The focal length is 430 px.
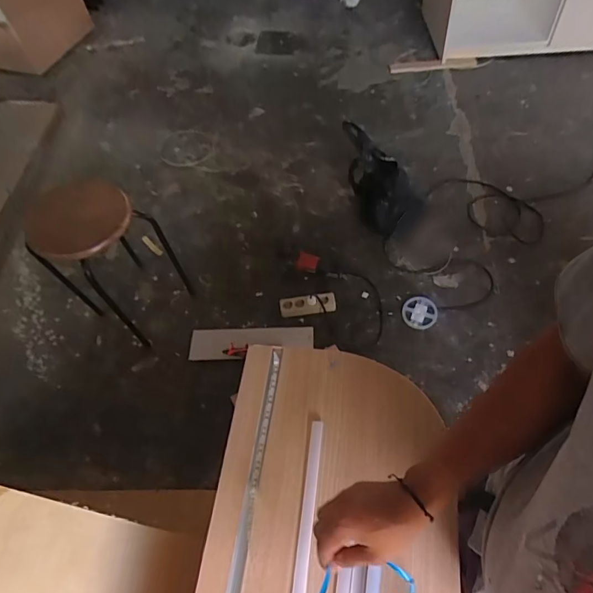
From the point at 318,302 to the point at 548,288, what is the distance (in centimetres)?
82.1

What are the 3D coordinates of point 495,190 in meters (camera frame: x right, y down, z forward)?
(0.830, -0.430, 1.788)

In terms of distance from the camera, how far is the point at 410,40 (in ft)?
7.043

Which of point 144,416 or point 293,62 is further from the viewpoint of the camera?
point 293,62

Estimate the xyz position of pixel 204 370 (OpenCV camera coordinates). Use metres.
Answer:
(-0.292, 0.252, 1.444)

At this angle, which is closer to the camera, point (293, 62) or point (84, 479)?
point (84, 479)

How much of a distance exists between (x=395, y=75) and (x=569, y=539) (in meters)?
2.220

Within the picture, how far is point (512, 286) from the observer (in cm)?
150.8

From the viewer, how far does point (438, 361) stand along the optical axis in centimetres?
140.6

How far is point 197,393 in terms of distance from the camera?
140.7cm

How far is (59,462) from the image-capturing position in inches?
55.78

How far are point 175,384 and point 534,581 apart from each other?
129.6cm

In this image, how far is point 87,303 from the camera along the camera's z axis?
1.664 m

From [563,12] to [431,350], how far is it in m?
1.894

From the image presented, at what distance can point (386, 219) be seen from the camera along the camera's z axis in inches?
63.16

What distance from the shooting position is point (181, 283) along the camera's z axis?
1.705 meters

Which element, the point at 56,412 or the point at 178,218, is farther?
the point at 178,218

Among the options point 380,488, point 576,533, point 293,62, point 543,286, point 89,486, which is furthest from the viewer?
point 293,62

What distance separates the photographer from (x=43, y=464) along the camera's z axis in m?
1.425

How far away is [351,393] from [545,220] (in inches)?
56.58

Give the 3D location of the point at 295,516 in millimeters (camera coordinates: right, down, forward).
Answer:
(-2, 296, 547)

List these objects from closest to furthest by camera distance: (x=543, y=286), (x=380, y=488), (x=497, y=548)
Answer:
(x=497, y=548), (x=380, y=488), (x=543, y=286)

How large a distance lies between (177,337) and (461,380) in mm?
1016
